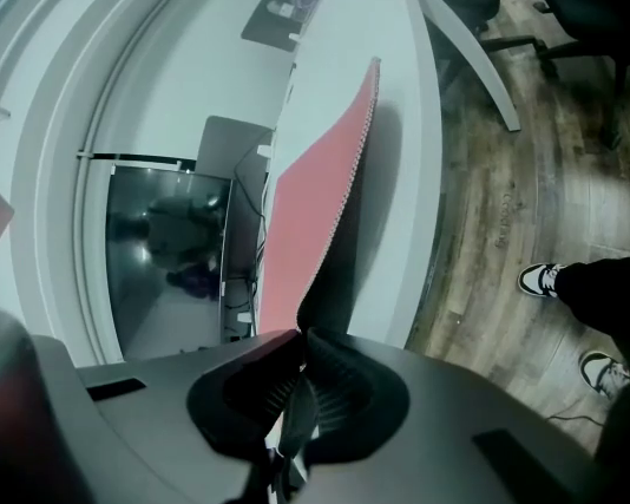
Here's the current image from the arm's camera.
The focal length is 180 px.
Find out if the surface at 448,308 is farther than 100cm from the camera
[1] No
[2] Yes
1
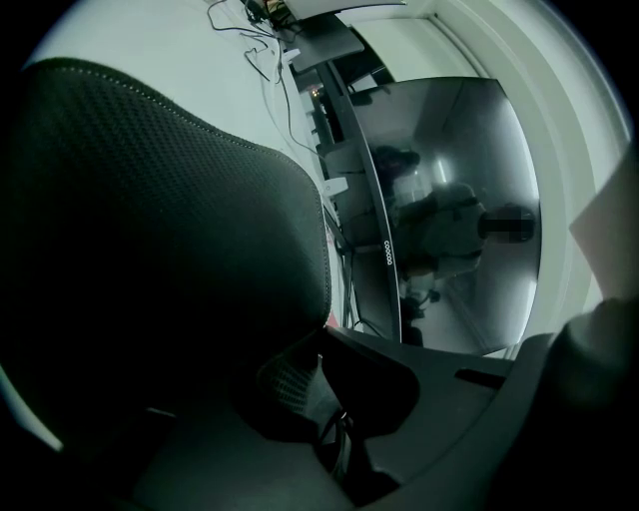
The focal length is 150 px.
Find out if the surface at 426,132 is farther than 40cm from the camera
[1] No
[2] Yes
1
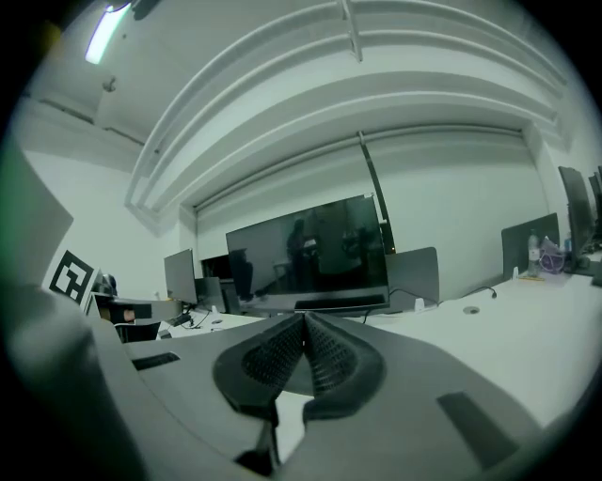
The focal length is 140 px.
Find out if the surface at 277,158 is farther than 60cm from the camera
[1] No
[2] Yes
2
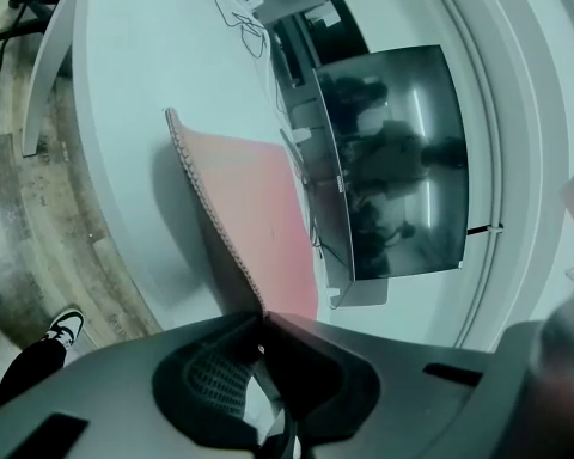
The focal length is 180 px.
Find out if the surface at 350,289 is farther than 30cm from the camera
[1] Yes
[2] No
1
